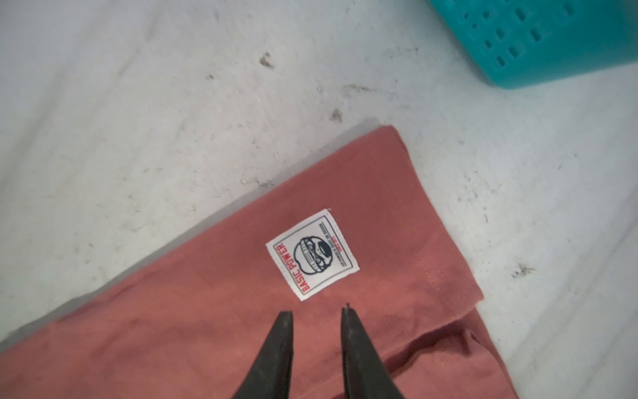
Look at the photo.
Getting the teal basket at (530, 42) to the red cloth at (167, 337) means moving it which way on screen, right or left?
=> left
In the wrist camera's frame, what's the left/right, up/down and forward/back translation from the red cloth at (167, 337) to the marble at (151, 126)? Give it in cm. Round it.
=> left: 1, up: 12, forward: 1
Work out the camera-relative left/right, up/down and forward/back move that takes the marble at (151, 126) to the spot where the white label at (311, 254) is. Give it in cm. Round it.
=> right: 10, down: 8, back: 0
